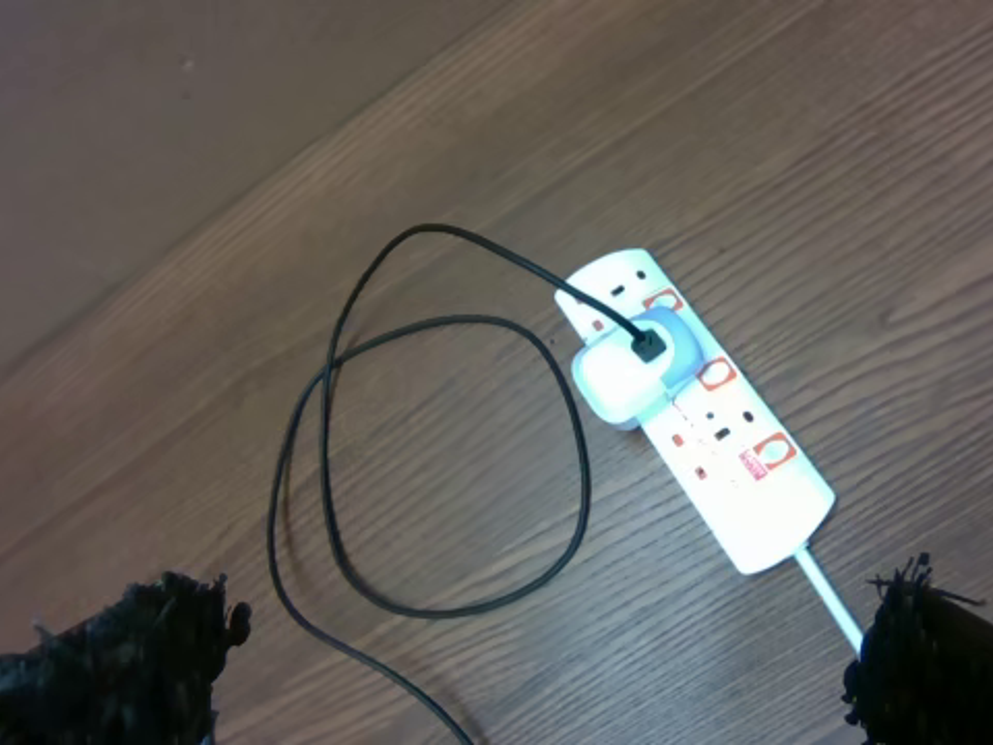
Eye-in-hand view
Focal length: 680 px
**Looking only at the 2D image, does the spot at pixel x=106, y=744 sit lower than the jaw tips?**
yes

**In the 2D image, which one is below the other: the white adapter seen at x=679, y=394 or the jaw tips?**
the jaw tips

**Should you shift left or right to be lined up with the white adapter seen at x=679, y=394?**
right

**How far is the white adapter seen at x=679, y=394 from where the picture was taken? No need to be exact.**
approx. 38 centimetres

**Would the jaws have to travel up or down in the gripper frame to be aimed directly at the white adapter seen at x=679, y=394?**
down

